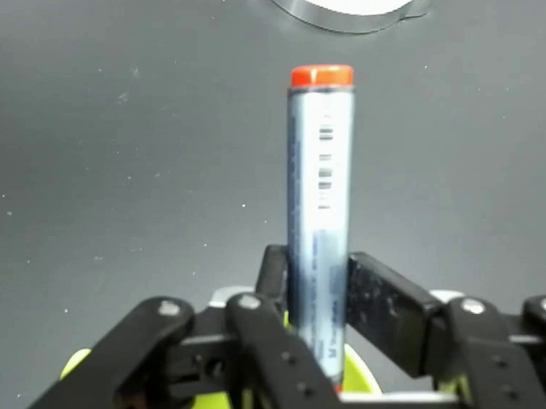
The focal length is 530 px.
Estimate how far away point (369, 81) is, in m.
0.419
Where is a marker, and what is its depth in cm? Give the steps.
Location: (321, 93)
Edge pixels: (288, 227), (347, 227)
Size in pixels = 347 - 288 = 59 px
True size ≈ 1.7 cm
Depth = focal length * true size / size in pixels = 530 * 1.7 / 59 = 15.3 cm
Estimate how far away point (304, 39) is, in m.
0.432
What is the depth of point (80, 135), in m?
0.342
